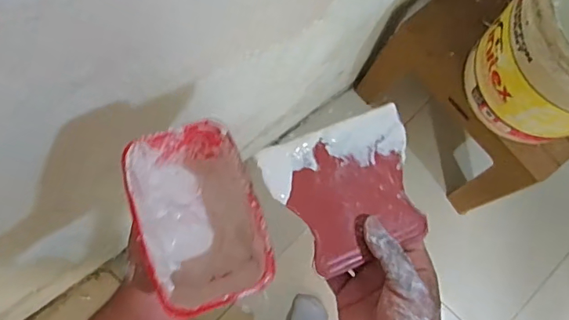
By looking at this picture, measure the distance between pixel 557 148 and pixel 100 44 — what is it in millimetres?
920

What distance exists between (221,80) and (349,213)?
457 millimetres

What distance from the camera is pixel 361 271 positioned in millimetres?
405

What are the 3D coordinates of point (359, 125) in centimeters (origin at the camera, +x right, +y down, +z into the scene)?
(6.0, -2.8, 39.4)

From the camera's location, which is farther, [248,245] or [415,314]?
[248,245]

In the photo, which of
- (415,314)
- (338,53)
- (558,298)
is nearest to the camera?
(415,314)

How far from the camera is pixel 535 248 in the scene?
143.7 cm

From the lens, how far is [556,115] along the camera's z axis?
824 mm

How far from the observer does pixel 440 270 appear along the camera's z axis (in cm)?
152.4

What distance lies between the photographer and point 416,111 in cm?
150.0

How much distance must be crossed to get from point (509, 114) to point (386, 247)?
689mm

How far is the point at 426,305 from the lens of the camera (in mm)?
340

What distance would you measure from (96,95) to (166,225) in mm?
205

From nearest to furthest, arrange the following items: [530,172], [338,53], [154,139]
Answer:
[154,139] → [530,172] → [338,53]

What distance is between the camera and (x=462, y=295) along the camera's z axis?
1489mm

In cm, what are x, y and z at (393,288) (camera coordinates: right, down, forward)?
(7.7, 9.1, 34.6)

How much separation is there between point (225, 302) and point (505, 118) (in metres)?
0.761

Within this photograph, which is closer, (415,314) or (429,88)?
(415,314)

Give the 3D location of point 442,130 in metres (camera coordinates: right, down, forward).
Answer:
(0.480, -0.089, 1.485)

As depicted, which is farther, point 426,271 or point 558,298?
point 558,298

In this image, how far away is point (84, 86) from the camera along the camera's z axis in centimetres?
55.2

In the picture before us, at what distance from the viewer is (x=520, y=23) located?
771 millimetres

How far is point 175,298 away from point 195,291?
19 mm
